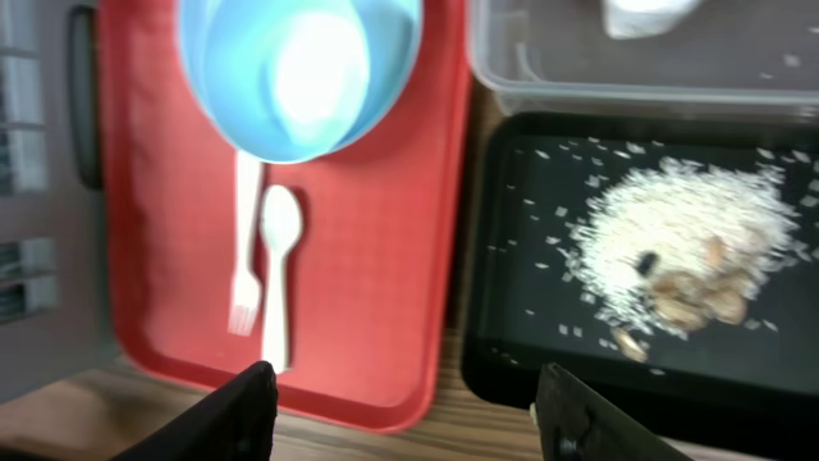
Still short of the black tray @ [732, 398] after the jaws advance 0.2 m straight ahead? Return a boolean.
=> false
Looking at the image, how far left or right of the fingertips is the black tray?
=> right 0.213 m
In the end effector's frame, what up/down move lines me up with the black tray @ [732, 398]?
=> down 0.141 m
